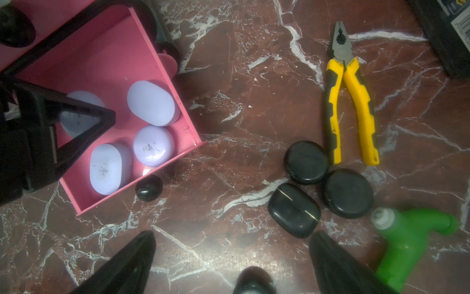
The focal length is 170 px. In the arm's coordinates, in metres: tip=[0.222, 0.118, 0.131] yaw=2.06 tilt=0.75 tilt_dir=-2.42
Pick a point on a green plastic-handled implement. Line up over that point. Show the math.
Green plastic-handled implement: pixel (405, 228)
Going straight down, the gripper lands at: (251, 213)
Error right in the image ~ 0.148 m
Error up in the image ~ -0.005 m
Image right, in the arm's axes = (cos(yaw), sin(yaw)) = (cos(2.06), sin(2.06)) = (-0.470, 0.883)
Image up, in the arm's axes = (-sin(yaw), cos(yaw)) = (-0.883, -0.470)
Move = error right * image right + error up * image up = 0.148 * (-0.470, 0.883) + (-0.005) * (-0.883, -0.470) = (-0.065, 0.133) m
Target = tip + move = (0.222, 0.118) + (-0.065, 0.133) = (0.157, 0.251) m
Length of the move = sqrt((-0.065)**2 + 0.133**2) = 0.148 m
Lined up already (within 0.02 m)? 0.148 >= 0.02, so no
